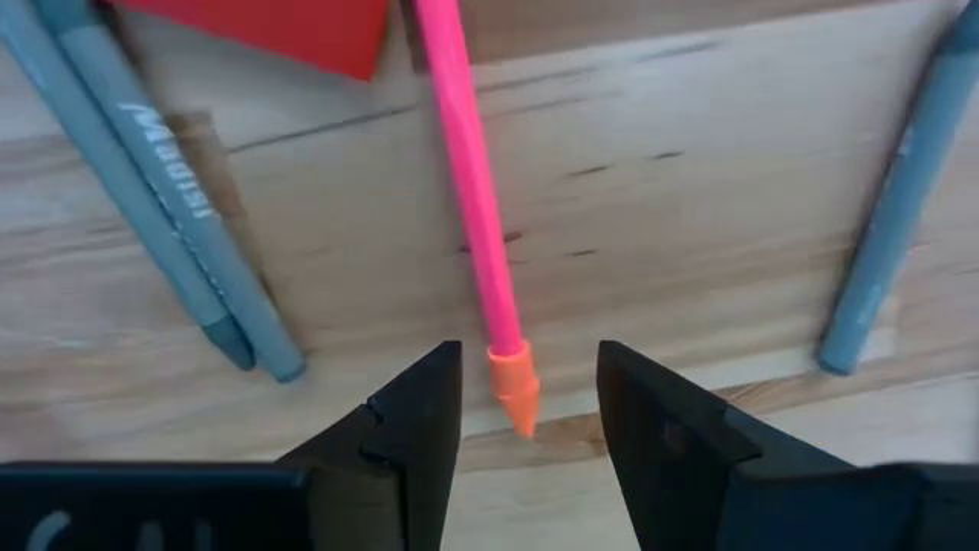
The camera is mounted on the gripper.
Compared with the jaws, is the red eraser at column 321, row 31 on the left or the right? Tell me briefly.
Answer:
For the red eraser at column 321, row 31, it's left.
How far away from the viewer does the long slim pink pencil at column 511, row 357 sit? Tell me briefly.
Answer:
I'd estimate 113 millimetres.
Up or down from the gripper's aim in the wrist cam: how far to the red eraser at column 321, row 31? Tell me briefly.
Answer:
67 millimetres up in the wrist view.
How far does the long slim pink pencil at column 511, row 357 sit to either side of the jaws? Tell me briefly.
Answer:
6 millimetres left, approximately.
